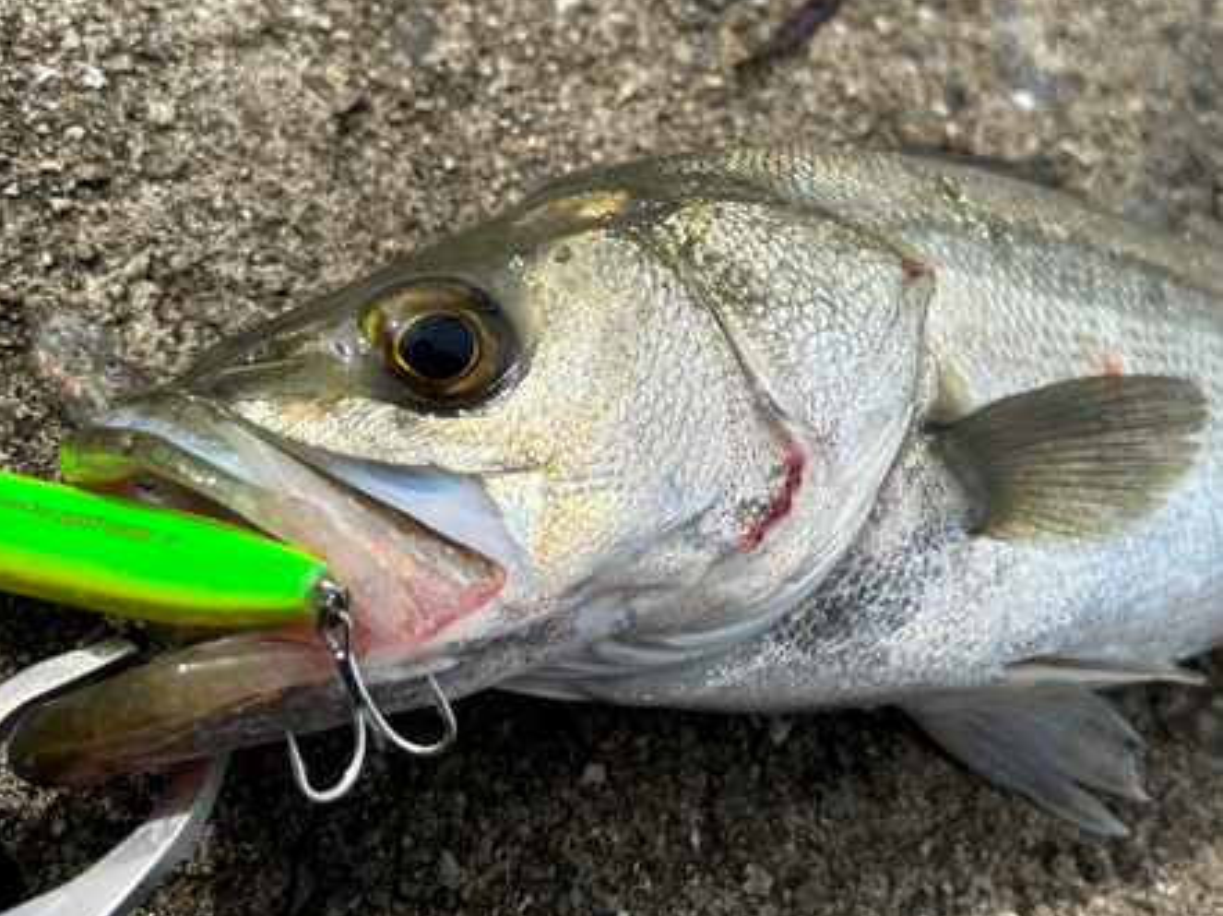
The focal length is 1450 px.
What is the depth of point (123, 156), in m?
0.370
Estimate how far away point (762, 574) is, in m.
0.291
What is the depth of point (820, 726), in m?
0.373
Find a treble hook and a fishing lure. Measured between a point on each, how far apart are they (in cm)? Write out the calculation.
Treble hook: pixel (361, 701), depth ≈ 25.5 cm
Fishing lure: pixel (117, 568), depth ≈ 25.7 cm
Offset in the image plane ≈ 4.9 cm
Depth offset = 25.7 - 25.5 = 0.2 cm
Total distance = √(offset in the image plane² + depth offset²) = √(4.9² + 0.2²) = 4.9 cm
